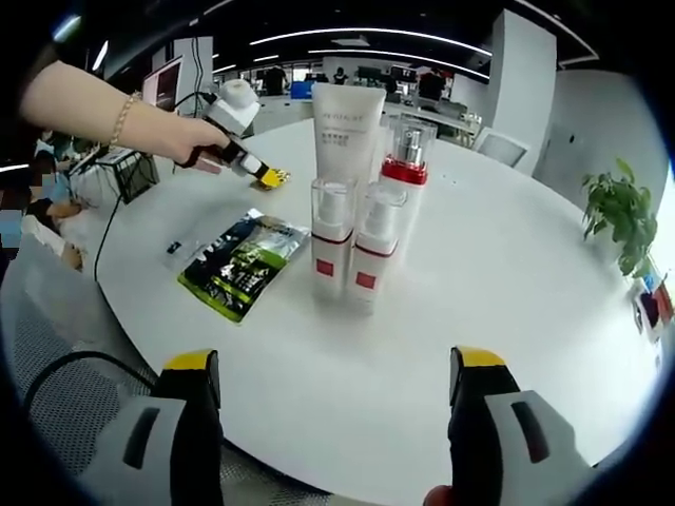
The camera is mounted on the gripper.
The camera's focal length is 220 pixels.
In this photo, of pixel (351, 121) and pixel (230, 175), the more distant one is pixel (230, 175).
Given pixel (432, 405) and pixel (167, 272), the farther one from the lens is pixel (167, 272).
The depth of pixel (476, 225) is 34.0 centimetres.
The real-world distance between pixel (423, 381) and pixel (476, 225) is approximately 30.1 centimetres.
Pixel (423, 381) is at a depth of 15.8 centimetres.
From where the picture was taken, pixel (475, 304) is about 21.8 centimetres away.
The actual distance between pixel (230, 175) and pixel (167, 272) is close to 30.0 centimetres.
